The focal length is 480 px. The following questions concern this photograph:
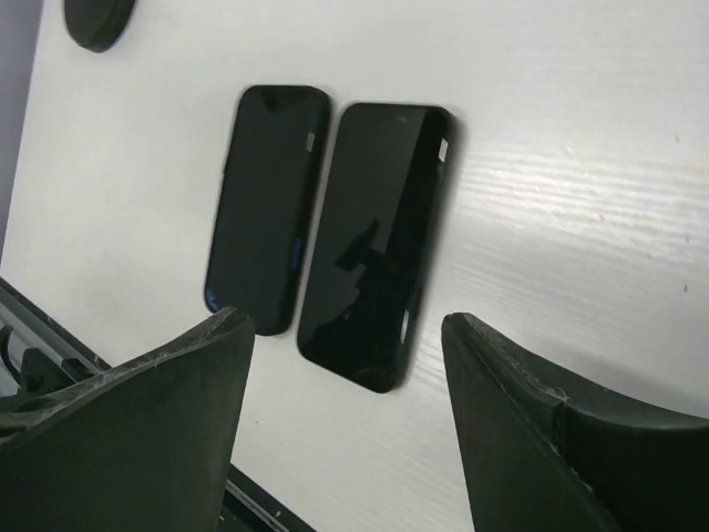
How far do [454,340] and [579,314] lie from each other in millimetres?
94

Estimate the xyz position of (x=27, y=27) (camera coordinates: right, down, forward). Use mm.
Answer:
(-394, -287, 567)

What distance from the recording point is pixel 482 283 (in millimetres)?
227

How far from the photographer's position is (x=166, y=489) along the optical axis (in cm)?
8.3

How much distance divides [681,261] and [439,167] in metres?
0.110

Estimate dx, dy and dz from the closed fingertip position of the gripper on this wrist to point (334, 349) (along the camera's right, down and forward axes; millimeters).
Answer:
(-9, 29, 119)

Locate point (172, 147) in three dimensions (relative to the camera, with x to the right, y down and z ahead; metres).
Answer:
(-0.143, -0.093, 0.374)

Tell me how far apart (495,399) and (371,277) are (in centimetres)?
16.1

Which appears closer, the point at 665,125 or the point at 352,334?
the point at 665,125

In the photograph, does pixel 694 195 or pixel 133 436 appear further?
pixel 694 195

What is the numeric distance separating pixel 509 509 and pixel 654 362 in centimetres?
13.0

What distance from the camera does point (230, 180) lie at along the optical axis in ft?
1.044

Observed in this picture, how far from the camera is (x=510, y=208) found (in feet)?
0.725

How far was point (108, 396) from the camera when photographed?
0.255 ft

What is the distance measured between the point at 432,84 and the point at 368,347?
14.1 cm

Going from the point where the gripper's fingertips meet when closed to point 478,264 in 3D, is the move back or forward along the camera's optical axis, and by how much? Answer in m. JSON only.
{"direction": "forward", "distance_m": 0.079}

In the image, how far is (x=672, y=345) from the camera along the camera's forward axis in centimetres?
18.3

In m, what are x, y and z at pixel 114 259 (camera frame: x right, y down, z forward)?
(-0.212, -0.005, 0.420)

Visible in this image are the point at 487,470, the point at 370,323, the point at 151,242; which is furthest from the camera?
the point at 151,242

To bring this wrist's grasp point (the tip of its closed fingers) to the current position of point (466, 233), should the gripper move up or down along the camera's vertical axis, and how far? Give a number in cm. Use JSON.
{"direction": "up", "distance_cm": 3.3}

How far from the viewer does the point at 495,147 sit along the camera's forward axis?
0.740 ft

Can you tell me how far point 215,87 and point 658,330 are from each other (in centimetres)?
31.5

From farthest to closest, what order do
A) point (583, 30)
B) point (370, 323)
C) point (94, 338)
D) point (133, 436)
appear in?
point (94, 338) > point (370, 323) > point (583, 30) > point (133, 436)

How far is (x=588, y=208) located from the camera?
202 mm

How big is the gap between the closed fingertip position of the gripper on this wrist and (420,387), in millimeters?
110

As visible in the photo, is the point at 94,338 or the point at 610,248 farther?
the point at 94,338

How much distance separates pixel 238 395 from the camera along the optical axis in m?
0.135
